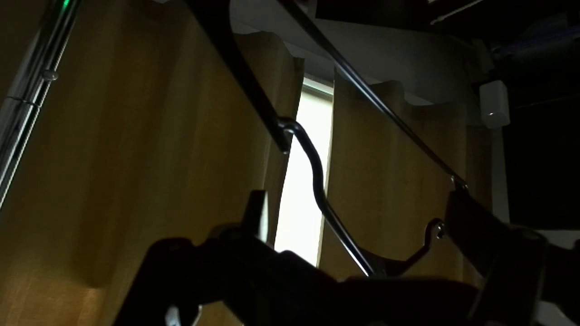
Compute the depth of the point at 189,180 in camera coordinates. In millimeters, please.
roughly 1072 millimeters
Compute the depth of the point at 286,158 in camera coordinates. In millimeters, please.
roughly 1212 millimeters
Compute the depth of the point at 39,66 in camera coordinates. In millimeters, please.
roughly 284 millimeters
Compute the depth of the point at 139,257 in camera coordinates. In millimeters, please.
roughly 920 millimeters
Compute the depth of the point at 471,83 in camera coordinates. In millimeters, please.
roughly 1811 millimeters
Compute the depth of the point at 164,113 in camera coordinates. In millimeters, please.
roughly 1015 millimeters
